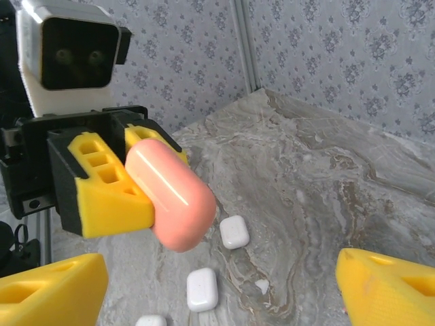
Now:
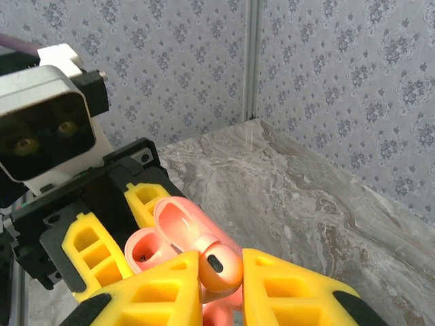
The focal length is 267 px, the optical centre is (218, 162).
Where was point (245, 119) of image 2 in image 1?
[250, 92]
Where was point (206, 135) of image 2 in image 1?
[211, 115]
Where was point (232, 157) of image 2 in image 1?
[238, 132]
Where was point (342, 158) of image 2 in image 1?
[357, 108]
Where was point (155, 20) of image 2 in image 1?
[131, 9]
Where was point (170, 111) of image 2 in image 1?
[170, 99]
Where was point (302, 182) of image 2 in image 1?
[314, 142]
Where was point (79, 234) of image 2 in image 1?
moved
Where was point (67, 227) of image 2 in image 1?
moved
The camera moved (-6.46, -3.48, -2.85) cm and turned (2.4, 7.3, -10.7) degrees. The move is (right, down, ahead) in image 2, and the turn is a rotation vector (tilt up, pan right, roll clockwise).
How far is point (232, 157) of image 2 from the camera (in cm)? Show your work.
Match in image 1: (238, 132)
Lens distortion: small
Without the rotation = (238, 132) rotated by (-2.4, -7.3, 10.7) degrees = (208, 144)
Disparity in x = 208 - 232 = -24 px
Pixels from centre = 208 - 218 = -10 px
Depth = (focal length × move right - pixels from centre × move ahead) / disparity = (267 × (-6.46) - (-10) × (-2.85)) / (-24) = (-1724.82 - 28.5) / (-24) = -1753.32 / (-24) = 73.1 cm
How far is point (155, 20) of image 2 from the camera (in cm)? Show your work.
Match in image 1: (131, 9)
Lens distortion: small
Without the rotation = (131, 9) rotated by (-2.4, -7.3, 10.7) degrees = (125, 0)
Disparity in x = 125 - 155 = -30 px
Pixels from centre = 125 - 218 = -93 px
Depth = (focal length × move right - pixels from centre × move ahead) / disparity = (267 × (-6.46) - (-93) × (-2.85)) / (-30) = (-1724.82 - 265.05) / (-30) = -1989.87 / (-30) = 66.3 cm
